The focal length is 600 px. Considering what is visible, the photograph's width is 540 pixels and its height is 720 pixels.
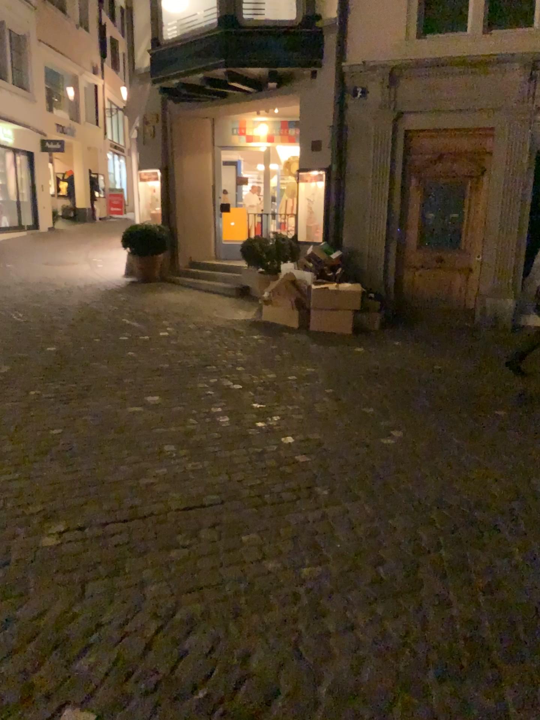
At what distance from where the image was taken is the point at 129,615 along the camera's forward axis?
2.07 m

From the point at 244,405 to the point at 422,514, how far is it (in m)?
1.79

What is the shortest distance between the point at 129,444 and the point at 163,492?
656 mm

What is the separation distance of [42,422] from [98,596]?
1.95 m

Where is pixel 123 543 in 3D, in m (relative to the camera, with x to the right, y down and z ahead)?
(-0.61, 0.80, 2.51)

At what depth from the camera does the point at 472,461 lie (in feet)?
11.5

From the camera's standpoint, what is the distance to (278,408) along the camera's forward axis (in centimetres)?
430

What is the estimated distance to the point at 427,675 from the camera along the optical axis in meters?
1.85

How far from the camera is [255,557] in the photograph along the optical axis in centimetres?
245

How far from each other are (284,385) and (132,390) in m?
1.20

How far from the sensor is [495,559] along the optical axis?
2.47m

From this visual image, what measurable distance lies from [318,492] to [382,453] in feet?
2.26

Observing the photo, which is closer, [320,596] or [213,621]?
[213,621]

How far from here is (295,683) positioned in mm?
1800

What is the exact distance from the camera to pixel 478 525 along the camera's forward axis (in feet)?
8.98

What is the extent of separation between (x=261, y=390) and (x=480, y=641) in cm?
285

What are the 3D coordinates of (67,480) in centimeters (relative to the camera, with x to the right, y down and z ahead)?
(-103, 66, 306)

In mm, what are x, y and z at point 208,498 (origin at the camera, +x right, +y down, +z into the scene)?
(-298, 715, 2939)

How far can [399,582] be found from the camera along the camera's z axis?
2.30 meters
